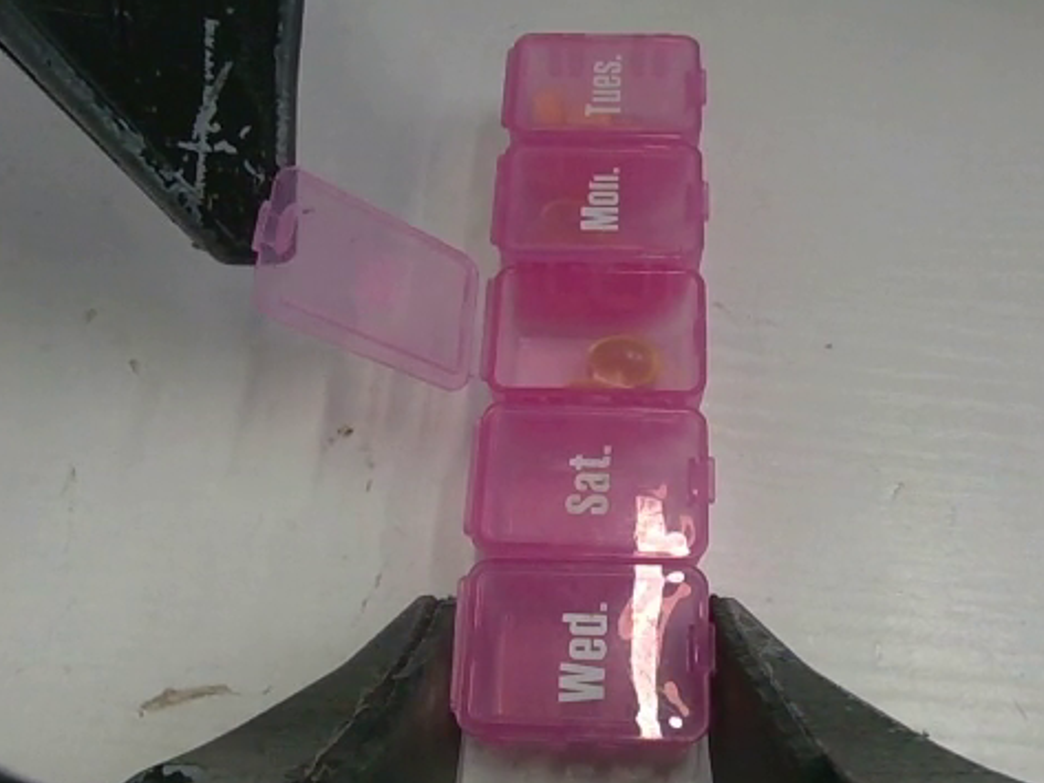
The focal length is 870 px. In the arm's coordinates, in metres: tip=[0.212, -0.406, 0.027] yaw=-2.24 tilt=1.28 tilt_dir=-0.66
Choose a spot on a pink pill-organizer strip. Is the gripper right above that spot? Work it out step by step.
Pink pill-organizer strip: at (581, 649)
Spot straight below the gripper: (586, 620)
Offset right in the picture ≈ 0.000 m
Offset up in the picture ≈ -0.009 m
Picture right, in the arm's axes = (cos(yaw), sin(yaw)) = (cos(-2.24), sin(-2.24)) = (-0.620, -0.784)
Picture up, in the arm's axes = (-sin(yaw), cos(yaw)) = (0.784, -0.620)
Move = offset right × picture right + offset up × picture up = 0.000 × (-0.620, -0.784) + (-0.009) × (0.784, -0.620) = (-0.007, 0.006) m
Target = tip + move = (0.212, -0.406) + (-0.007, 0.006) = (0.205, -0.400) m
Distance to move = √((-0.007)² + 0.006²) = 0.009 m
Lined up (within 0.02 m)? 0.009 < 0.02, so yes
